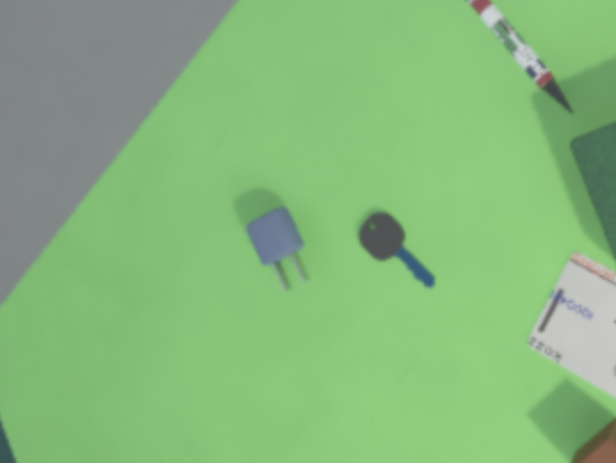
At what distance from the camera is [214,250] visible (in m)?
0.475

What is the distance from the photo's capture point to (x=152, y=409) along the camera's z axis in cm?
51.2

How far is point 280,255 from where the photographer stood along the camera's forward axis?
434 mm

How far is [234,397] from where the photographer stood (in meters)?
0.481

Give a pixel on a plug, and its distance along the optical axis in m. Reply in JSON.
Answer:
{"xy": [278, 241], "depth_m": 0.433}

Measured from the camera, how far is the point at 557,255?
375 mm

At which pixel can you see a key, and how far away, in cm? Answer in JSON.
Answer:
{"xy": [392, 244], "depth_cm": 41.5}

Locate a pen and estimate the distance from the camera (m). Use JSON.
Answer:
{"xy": [486, 10], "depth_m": 0.368}

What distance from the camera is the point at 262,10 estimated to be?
1.442 feet
